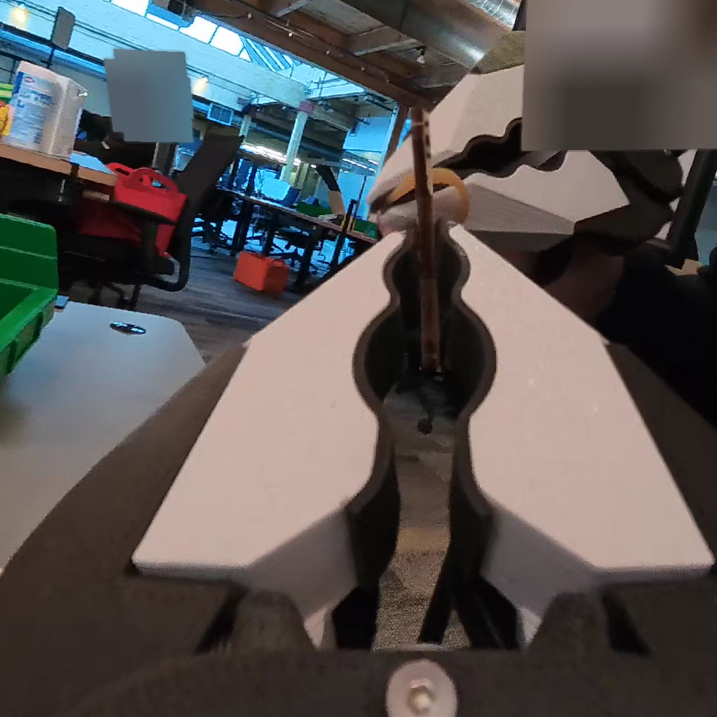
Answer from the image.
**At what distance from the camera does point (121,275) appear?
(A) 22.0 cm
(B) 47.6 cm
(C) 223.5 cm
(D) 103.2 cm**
C

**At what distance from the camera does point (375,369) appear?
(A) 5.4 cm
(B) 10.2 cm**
B

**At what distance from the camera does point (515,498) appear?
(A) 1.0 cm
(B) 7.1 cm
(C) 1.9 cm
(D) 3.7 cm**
B

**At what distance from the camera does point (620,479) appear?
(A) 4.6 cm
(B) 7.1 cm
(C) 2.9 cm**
B

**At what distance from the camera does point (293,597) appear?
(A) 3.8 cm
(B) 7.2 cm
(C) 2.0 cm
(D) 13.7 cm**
B

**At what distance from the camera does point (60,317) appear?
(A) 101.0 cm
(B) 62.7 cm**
B

